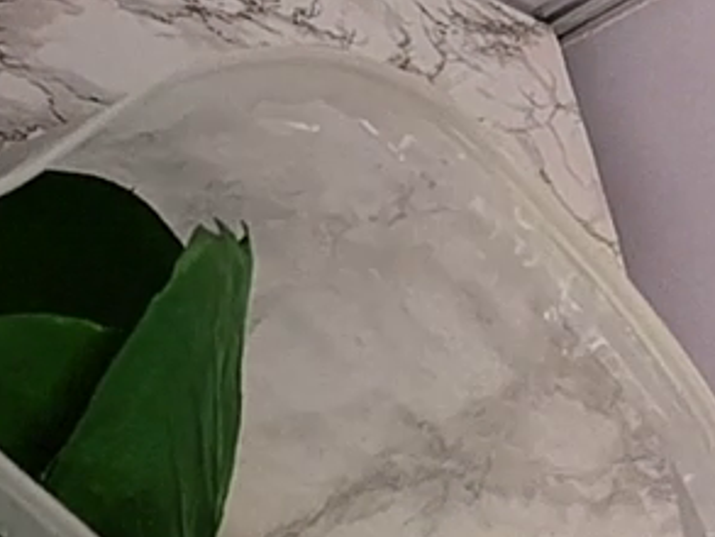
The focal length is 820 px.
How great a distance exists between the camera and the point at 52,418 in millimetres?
120

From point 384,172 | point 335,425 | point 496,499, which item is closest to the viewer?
point 335,425

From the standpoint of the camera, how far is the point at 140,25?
40.3cm

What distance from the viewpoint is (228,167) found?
411mm

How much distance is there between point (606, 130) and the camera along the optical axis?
722 mm

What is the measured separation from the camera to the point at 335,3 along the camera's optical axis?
20.39 inches

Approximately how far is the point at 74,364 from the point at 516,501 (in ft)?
1.33

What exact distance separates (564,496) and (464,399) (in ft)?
0.36

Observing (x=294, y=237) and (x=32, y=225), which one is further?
(x=294, y=237)

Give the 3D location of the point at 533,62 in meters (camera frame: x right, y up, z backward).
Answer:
(0.147, 0.175, -0.672)

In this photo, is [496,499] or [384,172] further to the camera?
[384,172]

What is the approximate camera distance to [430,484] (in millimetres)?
436

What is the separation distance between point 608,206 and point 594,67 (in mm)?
134

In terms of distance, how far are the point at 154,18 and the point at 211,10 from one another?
0.04 m

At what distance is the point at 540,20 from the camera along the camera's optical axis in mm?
732

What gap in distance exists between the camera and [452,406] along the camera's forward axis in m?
0.47

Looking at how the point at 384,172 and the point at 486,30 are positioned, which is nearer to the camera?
the point at 384,172

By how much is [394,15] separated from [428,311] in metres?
0.21

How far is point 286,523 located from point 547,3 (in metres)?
0.56

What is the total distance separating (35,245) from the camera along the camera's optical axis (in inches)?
5.48

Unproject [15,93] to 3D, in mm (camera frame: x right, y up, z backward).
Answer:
(-150, 81, -341)

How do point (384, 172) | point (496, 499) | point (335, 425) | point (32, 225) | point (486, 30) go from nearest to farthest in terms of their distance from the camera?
point (32, 225), point (335, 425), point (496, 499), point (384, 172), point (486, 30)

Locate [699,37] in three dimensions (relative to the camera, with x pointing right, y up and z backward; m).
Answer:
(0.293, 0.207, -0.660)
